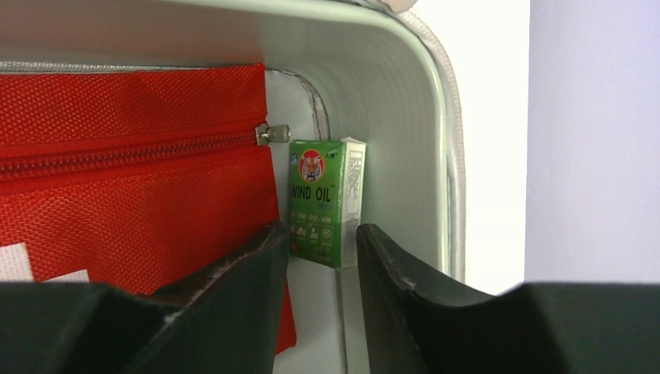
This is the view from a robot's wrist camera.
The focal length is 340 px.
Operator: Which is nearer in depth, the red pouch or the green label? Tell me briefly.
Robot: That's the red pouch.
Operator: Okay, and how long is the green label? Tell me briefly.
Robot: 53 mm end to end.
